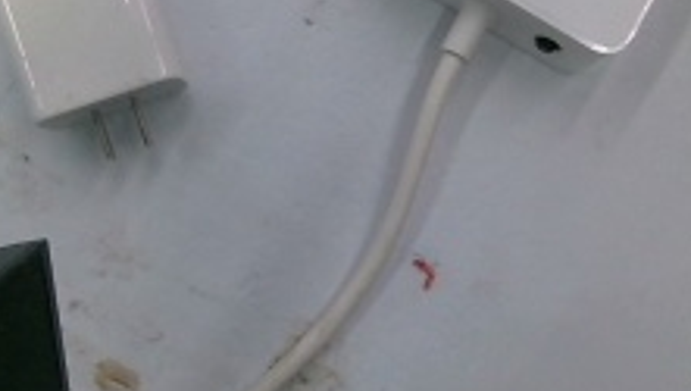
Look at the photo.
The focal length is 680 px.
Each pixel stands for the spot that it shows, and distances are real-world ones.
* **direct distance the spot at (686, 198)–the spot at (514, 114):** 0.068 m.
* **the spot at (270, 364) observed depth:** 0.231 m.
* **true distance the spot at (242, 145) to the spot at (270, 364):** 0.076 m.
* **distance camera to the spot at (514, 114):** 0.237 m.
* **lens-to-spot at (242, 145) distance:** 0.231 m.
